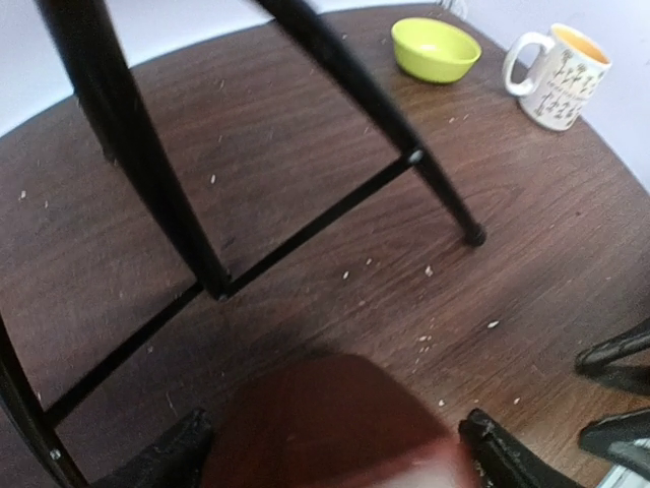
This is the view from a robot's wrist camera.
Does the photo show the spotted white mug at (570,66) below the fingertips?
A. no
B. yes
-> A.
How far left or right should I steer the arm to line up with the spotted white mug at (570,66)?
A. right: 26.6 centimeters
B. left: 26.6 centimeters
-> A.
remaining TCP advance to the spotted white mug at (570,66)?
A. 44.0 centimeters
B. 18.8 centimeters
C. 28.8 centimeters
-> C.
